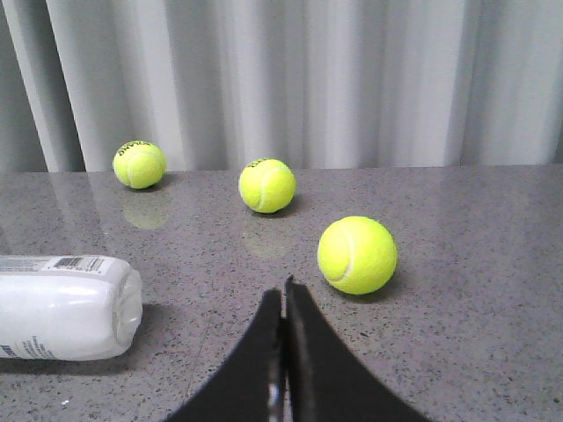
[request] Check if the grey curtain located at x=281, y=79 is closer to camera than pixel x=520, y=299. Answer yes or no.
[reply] No
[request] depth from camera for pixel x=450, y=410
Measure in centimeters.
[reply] Around 27.1 cm
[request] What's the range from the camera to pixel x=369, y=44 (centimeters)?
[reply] Around 61.0 cm
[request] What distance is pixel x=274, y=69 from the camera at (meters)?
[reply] Around 0.631 m
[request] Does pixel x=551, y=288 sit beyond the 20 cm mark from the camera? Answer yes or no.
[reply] Yes
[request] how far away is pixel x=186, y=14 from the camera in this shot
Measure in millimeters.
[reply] Around 604 mm
